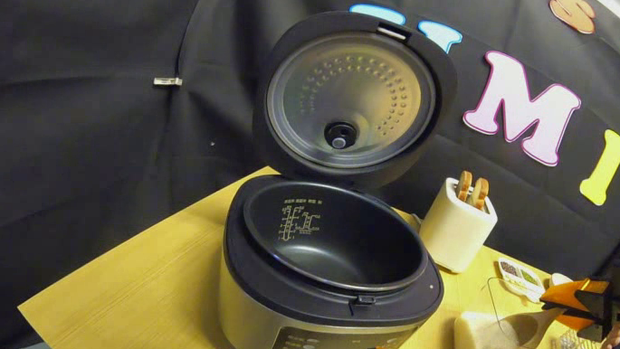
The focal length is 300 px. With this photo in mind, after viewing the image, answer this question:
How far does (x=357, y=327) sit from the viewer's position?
0.189 meters

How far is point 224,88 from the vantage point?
2.848 ft

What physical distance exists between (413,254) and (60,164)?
805 mm

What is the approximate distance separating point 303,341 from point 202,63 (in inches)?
37.12

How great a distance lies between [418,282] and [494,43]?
0.859 m

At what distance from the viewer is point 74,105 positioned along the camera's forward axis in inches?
20.94

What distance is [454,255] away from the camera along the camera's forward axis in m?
0.530

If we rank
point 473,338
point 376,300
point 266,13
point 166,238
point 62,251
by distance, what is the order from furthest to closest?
point 266,13, point 62,251, point 166,238, point 473,338, point 376,300

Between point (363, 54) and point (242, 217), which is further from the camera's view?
point (363, 54)

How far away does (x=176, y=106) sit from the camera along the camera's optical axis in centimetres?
87.4

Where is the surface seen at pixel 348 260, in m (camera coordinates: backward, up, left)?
(-0.399, -0.141, -0.057)

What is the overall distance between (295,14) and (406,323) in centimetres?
94.3

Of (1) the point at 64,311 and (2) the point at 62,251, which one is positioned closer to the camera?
(1) the point at 64,311

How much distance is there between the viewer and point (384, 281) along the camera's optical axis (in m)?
0.329

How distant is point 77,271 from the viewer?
0.292 m

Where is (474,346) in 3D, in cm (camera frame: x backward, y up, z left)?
(-27.7, -25.0, -22.9)

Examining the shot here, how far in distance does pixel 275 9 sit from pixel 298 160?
73.2 cm

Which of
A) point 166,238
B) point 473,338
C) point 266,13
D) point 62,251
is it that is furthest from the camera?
point 266,13

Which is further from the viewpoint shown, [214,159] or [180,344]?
[214,159]

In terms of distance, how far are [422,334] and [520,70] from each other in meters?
0.869

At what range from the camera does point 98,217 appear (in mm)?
708

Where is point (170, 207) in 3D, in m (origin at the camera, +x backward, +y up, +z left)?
(-0.956, -0.120, 0.504)

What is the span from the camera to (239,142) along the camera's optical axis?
35.96 inches
